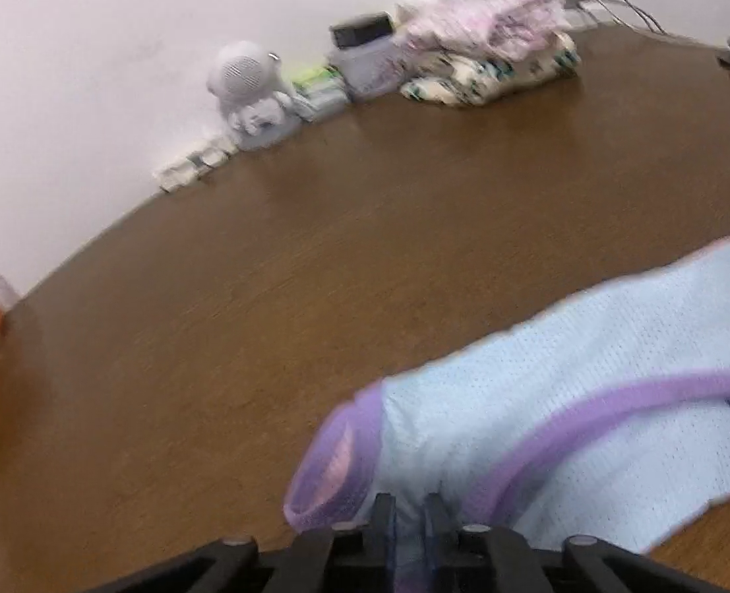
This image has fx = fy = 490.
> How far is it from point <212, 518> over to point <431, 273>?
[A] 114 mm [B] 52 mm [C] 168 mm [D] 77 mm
[C] 168 mm
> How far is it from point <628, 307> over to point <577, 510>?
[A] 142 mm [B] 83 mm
[B] 83 mm
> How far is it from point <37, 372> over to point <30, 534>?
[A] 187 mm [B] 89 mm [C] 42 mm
[A] 187 mm
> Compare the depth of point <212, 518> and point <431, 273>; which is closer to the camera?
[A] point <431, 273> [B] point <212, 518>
[B] point <212, 518>
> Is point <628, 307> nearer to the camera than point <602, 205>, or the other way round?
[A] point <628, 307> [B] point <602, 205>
[A] point <628, 307>
